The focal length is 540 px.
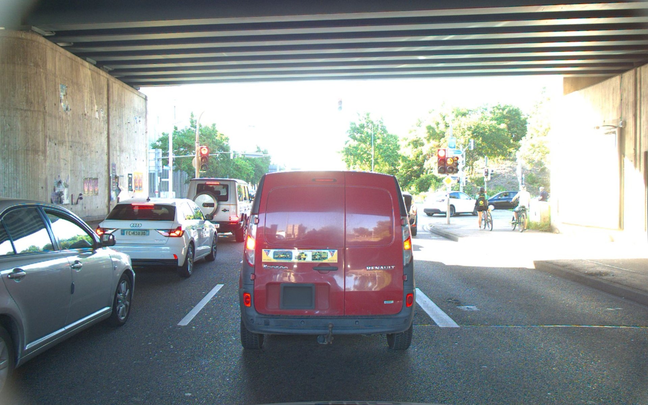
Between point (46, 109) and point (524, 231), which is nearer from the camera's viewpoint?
point (46, 109)

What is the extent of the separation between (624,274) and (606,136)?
742 cm

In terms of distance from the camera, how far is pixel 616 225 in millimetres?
15424

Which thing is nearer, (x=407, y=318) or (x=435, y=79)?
(x=407, y=318)

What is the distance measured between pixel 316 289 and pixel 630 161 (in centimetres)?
1317

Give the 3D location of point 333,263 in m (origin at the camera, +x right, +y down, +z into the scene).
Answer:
(0.04, 0.57, 5.06)

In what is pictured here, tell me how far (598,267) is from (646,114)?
225 inches

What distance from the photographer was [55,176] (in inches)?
509

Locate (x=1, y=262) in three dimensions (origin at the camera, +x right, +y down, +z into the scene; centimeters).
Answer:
(-237, 43, 393)

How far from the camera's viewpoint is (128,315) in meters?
6.49

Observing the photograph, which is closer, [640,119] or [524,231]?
[640,119]

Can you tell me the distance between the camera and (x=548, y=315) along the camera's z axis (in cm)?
721

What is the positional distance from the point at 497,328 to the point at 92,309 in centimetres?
455

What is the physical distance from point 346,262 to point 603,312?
4.43 m

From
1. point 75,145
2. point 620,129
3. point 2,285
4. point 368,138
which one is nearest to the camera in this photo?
point 2,285

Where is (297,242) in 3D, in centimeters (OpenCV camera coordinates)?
(-29, 38, 504)

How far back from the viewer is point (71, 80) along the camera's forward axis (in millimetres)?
13875

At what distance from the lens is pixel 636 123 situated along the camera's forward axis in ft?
48.4

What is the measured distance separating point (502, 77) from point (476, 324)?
13.4 m

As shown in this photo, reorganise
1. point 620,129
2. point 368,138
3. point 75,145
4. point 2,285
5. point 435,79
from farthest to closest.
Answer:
point 368,138, point 435,79, point 620,129, point 75,145, point 2,285

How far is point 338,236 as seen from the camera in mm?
5058

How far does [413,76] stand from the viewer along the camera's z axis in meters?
18.6

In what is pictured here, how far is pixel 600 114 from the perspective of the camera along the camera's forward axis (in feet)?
54.3
